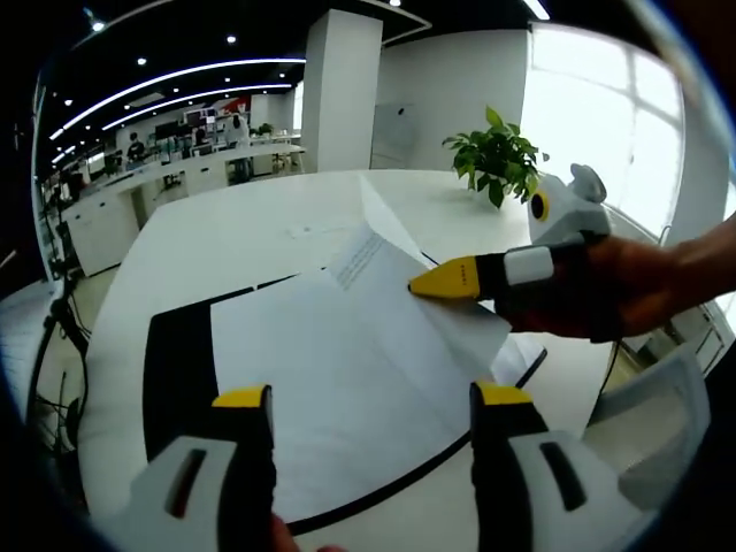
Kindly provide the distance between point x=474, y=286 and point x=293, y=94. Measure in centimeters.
about 791.5 cm
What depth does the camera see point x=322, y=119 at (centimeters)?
about 226.5 cm
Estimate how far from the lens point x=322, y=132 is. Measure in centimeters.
about 237.4 cm
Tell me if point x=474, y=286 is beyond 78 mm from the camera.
yes
